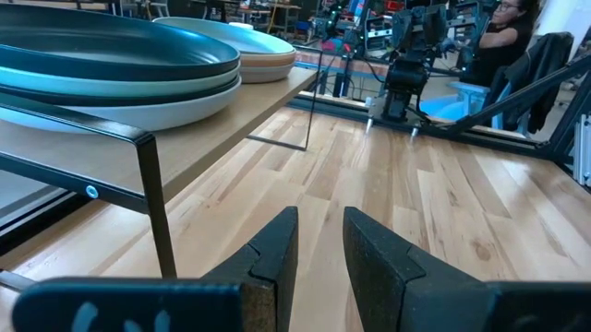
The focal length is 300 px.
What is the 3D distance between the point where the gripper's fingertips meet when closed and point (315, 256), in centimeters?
22.8

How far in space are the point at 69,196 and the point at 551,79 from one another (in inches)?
33.21

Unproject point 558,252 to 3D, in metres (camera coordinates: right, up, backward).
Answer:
(0.333, -0.107, -0.378)

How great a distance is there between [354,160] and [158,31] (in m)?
0.370

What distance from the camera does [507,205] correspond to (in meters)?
0.469

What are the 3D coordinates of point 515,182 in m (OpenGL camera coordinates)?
(0.404, -0.025, -0.548)

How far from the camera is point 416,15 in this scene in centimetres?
51.4

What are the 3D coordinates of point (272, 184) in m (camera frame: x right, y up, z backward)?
(-0.036, -0.024, -0.440)

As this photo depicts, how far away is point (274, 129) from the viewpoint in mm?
633

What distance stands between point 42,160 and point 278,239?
6.31 inches

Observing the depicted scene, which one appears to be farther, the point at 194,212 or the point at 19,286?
the point at 194,212

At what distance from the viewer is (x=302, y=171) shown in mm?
489

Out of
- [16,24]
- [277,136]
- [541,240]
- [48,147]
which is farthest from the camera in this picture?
[277,136]

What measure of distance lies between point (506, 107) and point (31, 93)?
30.42 inches

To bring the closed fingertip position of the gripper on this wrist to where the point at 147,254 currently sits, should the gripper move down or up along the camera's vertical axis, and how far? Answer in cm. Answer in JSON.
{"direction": "down", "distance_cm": 6.7}

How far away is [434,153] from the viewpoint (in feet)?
2.061

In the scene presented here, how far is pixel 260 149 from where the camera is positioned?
0.538 m

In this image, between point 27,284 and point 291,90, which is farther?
point 291,90

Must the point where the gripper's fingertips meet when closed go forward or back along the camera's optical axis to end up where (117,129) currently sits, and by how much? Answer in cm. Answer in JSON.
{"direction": "forward", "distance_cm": 2.2}

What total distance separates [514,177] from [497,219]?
0.190m

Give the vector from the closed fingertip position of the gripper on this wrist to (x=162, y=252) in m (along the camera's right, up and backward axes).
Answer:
(-0.086, -0.028, -0.058)

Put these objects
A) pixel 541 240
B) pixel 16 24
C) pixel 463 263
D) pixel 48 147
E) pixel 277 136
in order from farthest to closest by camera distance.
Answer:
pixel 277 136
pixel 541 240
pixel 463 263
pixel 16 24
pixel 48 147

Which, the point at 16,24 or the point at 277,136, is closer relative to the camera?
the point at 16,24

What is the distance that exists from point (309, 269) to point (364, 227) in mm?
238

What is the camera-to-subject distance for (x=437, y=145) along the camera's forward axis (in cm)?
67.0

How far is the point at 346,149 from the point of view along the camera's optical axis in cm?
58.7

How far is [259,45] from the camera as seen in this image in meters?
0.458
